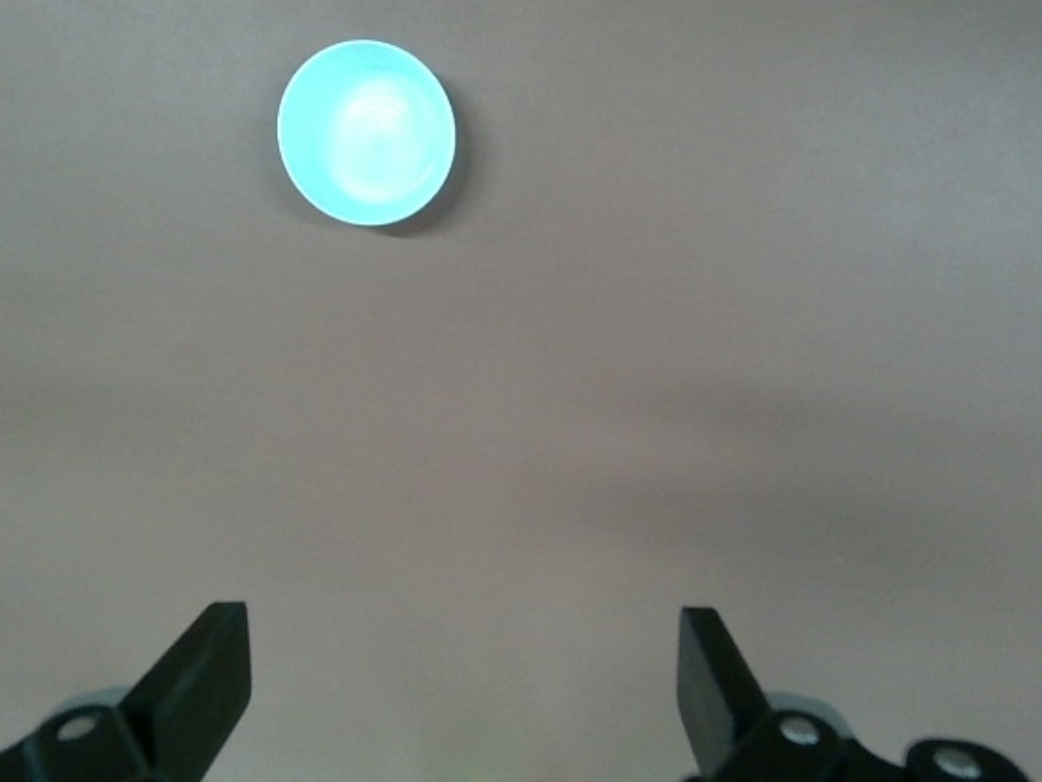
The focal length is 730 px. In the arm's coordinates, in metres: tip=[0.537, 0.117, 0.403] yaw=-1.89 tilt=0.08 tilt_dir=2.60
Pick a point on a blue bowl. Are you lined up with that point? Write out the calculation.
Blue bowl: at (365, 133)
Going straight down, the gripper lands at: (509, 332)
Error right in the image ~ -0.102 m
Error up in the image ~ 0.147 m
Image right, in the arm's axes = (cos(yaw), sin(yaw)) = (cos(-1.89), sin(-1.89)) = (-0.314, -0.949)
Image up, in the arm's axes = (-sin(yaw), cos(yaw)) = (0.949, -0.314)
Move = error right * image right + error up * image up = -0.102 * (-0.314, -0.949) + 0.147 * (0.949, -0.314) = (0.172, 0.051) m
New position = tip + move = (0.537, 0.117) + (0.172, 0.051) = (0.709, 0.168) m
Distance to move = sqrt(0.172**2 + 0.051**2) = 0.179 m
Lined up (within 0.02 m)? 0.179 >= 0.02, so no
